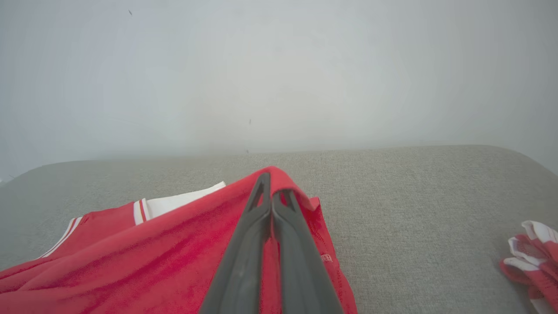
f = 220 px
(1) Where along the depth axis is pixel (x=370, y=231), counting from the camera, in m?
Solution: From where the picture was taken, pixel (x=370, y=231) is about 0.230 m away.
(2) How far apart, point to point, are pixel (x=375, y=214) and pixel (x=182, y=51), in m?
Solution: From pixel (x=375, y=214) to pixel (x=182, y=51) it is 0.462 m.
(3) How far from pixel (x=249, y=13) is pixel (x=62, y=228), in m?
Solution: Between pixel (x=62, y=228) and pixel (x=249, y=13), the distance is 0.455 m.
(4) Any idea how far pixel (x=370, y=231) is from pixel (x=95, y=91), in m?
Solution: As the crow flies, pixel (x=370, y=231) to pixel (x=95, y=91) is 0.662 m.
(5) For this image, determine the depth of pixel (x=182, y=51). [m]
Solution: In camera coordinates, pixel (x=182, y=51) has a depth of 0.422 m.
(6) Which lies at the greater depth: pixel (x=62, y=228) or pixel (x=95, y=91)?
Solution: Between pixel (x=62, y=228) and pixel (x=95, y=91), the more distant from the lens is pixel (x=95, y=91).
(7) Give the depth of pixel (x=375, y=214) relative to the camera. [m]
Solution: In camera coordinates, pixel (x=375, y=214) has a depth of 0.246 m.
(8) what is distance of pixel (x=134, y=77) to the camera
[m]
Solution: Pixel (x=134, y=77) appears at a camera distance of 0.466 m.
